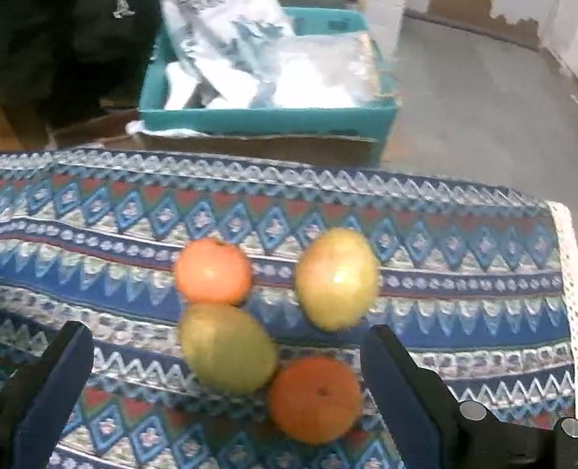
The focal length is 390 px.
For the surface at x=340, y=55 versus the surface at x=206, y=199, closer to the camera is the surface at x=206, y=199.
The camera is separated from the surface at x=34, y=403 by 67 millimetres.
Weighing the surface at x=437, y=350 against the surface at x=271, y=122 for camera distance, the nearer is the surface at x=437, y=350.
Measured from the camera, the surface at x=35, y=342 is 283 millimetres away.
